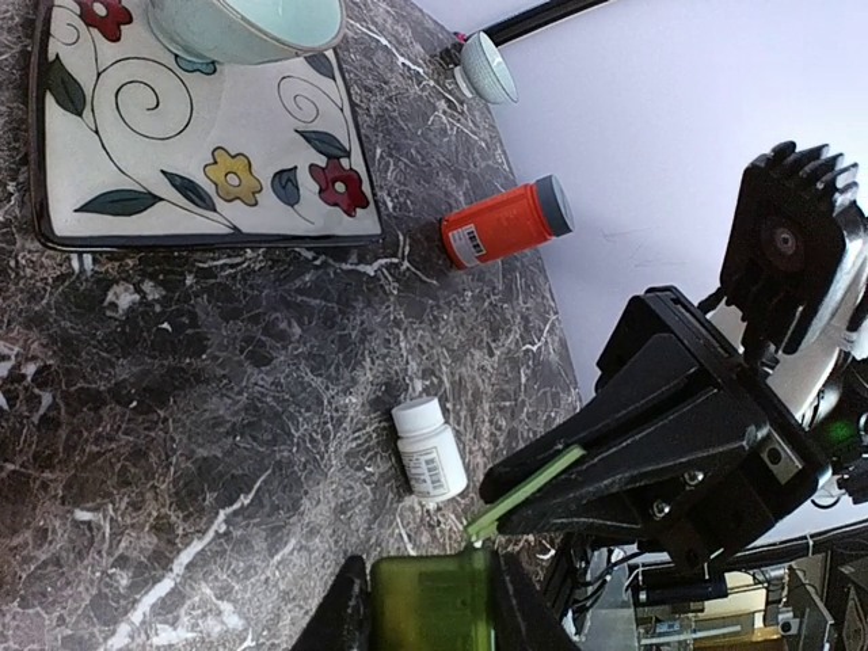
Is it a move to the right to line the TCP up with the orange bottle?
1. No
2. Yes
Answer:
2. Yes
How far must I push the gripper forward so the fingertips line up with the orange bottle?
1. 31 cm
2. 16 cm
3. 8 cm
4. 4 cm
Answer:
1. 31 cm
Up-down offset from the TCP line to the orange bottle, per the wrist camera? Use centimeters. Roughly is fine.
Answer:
up by 1 cm
